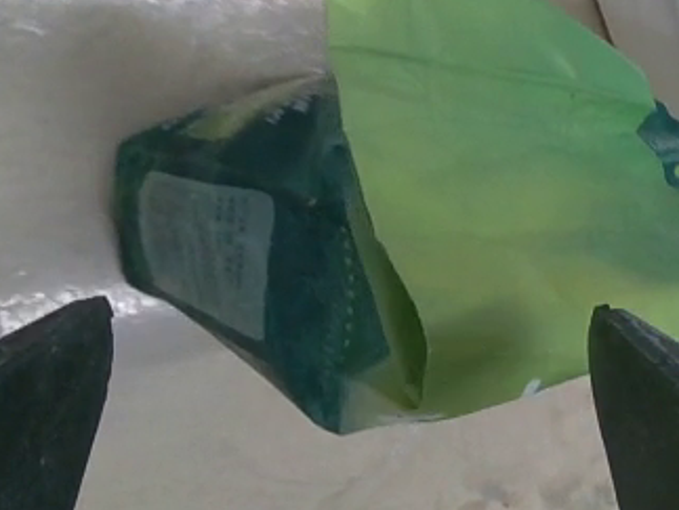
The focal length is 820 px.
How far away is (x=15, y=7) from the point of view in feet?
0.969

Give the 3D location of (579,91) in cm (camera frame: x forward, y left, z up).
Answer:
(22.0, -6.6, 4.5)

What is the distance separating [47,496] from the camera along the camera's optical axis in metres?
0.125

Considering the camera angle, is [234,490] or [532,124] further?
[234,490]

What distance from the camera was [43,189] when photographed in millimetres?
313

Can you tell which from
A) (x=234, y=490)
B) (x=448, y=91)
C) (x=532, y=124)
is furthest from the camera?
(x=234, y=490)

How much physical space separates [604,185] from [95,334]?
138mm

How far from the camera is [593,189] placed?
0.697 feet

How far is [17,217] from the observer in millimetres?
312

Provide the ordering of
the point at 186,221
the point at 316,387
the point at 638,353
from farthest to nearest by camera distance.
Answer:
1. the point at 186,221
2. the point at 316,387
3. the point at 638,353

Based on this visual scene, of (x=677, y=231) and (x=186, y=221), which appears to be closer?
(x=677, y=231)

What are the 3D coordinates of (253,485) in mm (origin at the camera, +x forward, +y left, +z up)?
(380, 38, -103)

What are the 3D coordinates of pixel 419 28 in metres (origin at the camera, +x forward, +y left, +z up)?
(0.181, -0.018, 0.051)

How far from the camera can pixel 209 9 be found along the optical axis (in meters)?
0.326

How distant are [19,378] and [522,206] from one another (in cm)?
11.9

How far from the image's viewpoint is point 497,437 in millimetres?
442

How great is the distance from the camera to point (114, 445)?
34.7 cm

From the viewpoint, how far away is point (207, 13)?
1.069 feet

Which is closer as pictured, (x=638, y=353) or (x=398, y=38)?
(x=638, y=353)

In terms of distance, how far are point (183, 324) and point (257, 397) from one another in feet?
0.164

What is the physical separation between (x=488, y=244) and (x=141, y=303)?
19.9 cm

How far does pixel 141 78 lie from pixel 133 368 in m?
0.117

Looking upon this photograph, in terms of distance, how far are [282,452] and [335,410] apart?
0.521 ft
